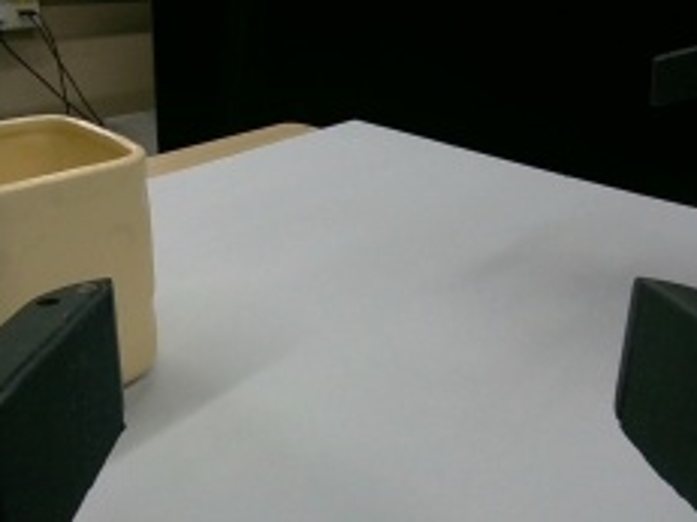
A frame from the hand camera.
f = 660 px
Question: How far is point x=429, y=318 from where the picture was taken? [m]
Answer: 0.380 m

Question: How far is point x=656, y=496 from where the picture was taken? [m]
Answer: 0.269 m

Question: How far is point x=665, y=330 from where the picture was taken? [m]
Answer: 0.089 m

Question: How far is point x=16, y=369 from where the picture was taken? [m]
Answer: 0.069 m

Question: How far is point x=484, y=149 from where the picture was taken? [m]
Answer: 1.319 m

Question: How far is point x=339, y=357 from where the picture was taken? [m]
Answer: 0.335 m

